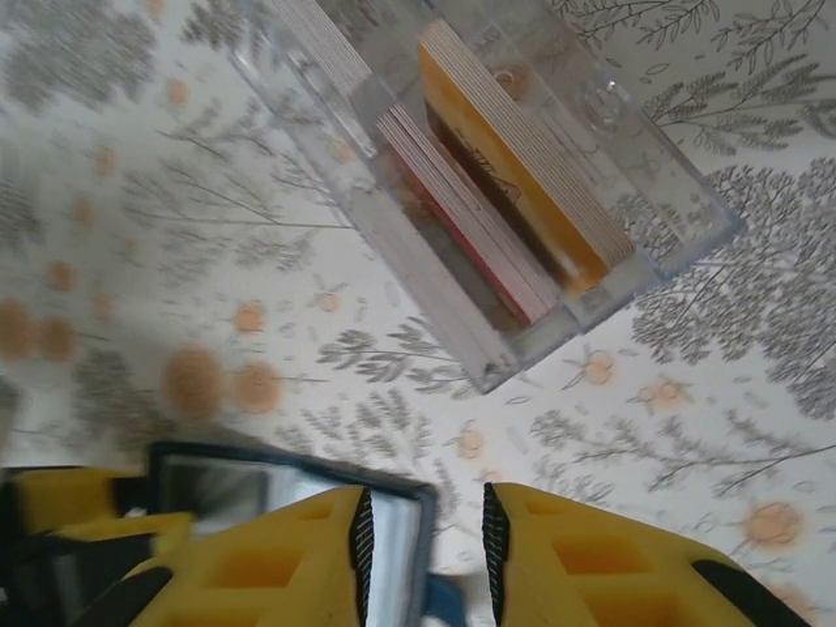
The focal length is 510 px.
Prompt: Imagine wiping the image blank with a sideways stroke beginning at the left border. Does the box near (x=666, y=196) vanish ahead of the centre point?
Response: no

Prompt: Suppose I mirror this picture across its vertical axis. Would the holder near (x=263, y=485) then appear on the right or left?
Response: right

